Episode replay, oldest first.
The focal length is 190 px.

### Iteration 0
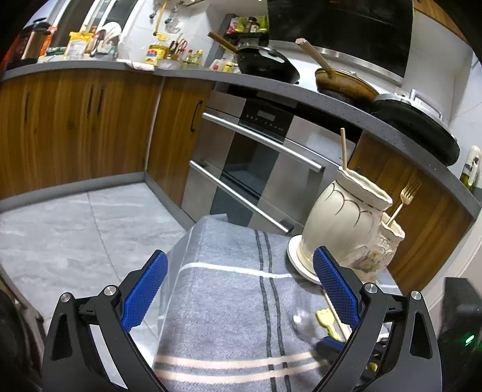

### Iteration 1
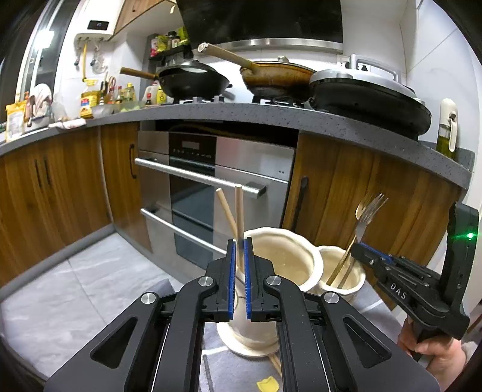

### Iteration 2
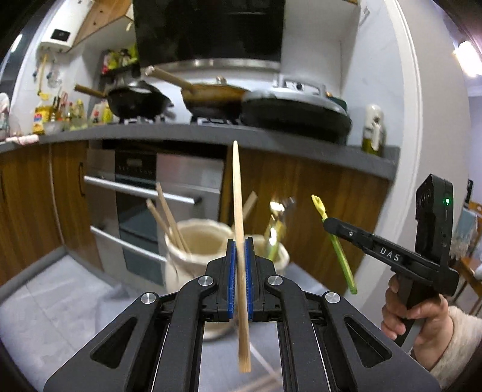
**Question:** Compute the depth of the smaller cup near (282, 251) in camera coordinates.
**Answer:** around 260 millimetres

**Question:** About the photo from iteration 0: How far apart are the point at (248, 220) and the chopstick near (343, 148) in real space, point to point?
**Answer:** around 497 millimetres

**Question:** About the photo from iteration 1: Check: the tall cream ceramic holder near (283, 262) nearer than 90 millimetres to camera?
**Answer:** no

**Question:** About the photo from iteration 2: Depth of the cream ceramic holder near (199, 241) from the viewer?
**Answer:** around 231 millimetres

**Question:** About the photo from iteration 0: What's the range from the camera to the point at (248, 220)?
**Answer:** around 665 millimetres

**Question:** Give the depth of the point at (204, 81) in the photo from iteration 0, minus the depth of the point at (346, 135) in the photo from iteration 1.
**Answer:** 395 millimetres

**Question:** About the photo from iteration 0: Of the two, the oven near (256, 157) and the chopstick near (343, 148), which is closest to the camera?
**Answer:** the chopstick

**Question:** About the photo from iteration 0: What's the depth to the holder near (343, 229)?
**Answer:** around 181 millimetres

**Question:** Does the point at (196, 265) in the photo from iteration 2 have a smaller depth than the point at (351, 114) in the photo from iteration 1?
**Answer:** yes

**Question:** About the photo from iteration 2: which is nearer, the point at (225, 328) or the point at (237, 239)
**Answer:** the point at (237, 239)

